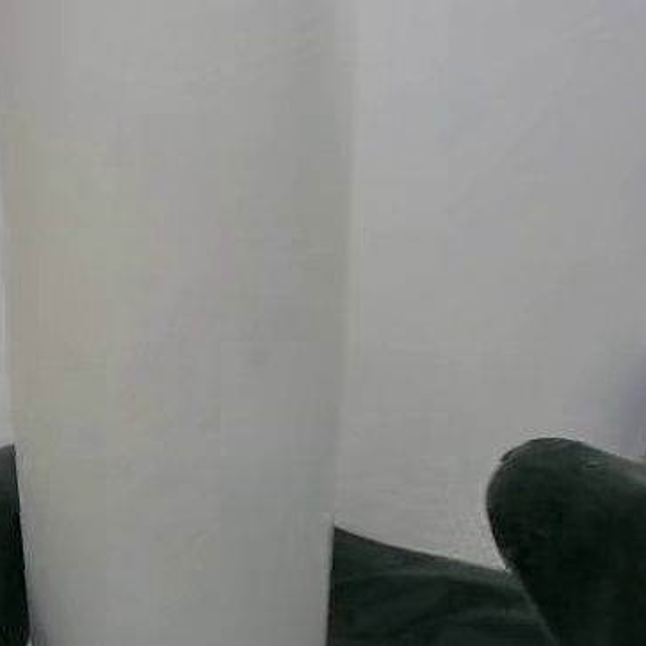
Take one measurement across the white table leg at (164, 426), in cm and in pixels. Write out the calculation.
Physical size ≈ 3.4 cm
Opposite edges: (15, 429), (335, 423)
Apparent size = √((335 − 15)² + (429 − 423)²) = 320 px
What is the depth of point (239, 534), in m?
0.072
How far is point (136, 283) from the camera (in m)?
0.066
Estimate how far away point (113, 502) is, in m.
0.071
